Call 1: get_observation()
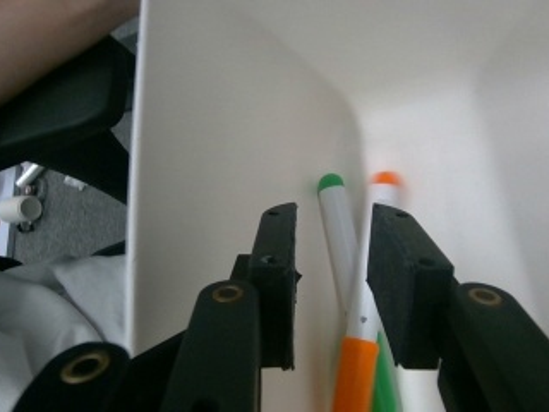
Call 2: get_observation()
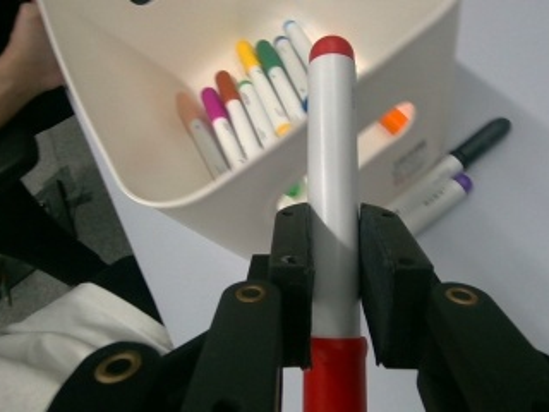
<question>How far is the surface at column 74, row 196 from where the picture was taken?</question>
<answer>The depth is 1422 millimetres.</answer>
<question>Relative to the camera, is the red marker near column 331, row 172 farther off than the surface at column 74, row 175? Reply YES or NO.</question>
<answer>NO</answer>
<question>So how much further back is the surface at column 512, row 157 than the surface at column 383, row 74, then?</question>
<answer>Roughly 102 millimetres farther from the camera.</answer>
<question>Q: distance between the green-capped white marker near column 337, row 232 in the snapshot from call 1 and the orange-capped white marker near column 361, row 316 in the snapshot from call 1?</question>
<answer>I'd say 45 millimetres.</answer>
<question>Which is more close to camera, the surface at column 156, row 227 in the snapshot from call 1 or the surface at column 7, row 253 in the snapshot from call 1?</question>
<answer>The surface at column 156, row 227 in the snapshot from call 1 is closer.</answer>
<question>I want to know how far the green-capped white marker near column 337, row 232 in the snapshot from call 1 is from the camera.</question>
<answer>The depth is 198 millimetres.</answer>
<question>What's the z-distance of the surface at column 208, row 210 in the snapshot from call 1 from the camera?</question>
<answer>Close to 114 millimetres.</answer>
